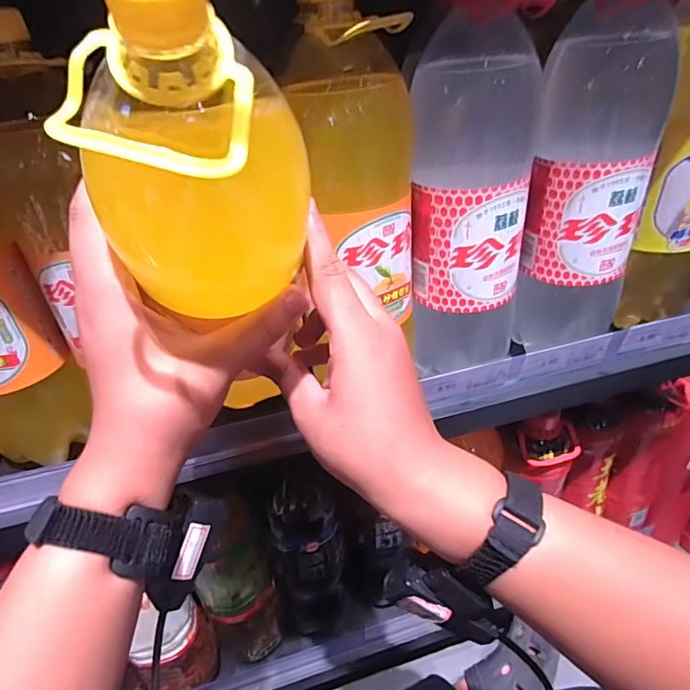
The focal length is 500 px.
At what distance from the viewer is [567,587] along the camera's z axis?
0.249 meters

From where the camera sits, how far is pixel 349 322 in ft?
0.915

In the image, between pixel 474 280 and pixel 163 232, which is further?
pixel 474 280

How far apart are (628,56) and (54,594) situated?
1.685ft

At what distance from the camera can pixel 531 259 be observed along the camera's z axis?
49.3 centimetres

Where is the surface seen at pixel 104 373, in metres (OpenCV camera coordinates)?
(-0.124, 0.016, 0.253)

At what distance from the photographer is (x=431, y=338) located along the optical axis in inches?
19.38

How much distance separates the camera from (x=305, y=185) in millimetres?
251

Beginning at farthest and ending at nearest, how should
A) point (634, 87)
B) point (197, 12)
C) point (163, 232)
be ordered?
point (634, 87) → point (163, 232) → point (197, 12)

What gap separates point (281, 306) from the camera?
267 millimetres

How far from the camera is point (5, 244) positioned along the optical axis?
0.382 metres

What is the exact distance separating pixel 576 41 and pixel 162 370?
1.286ft

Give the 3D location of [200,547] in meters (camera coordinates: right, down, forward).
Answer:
(-0.090, 0.126, 0.293)

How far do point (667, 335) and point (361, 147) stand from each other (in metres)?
0.392

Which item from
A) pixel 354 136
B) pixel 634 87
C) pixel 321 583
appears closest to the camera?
pixel 354 136

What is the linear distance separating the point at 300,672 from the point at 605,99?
2.468 ft

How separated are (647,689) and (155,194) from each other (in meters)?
0.333

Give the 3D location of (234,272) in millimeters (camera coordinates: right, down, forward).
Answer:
(-56, -35, 252)

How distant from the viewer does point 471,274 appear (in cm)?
43.2

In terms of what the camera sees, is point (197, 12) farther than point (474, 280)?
No

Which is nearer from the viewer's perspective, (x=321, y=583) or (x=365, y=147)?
(x=365, y=147)

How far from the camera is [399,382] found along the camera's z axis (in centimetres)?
28.1

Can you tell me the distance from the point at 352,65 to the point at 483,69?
92 mm
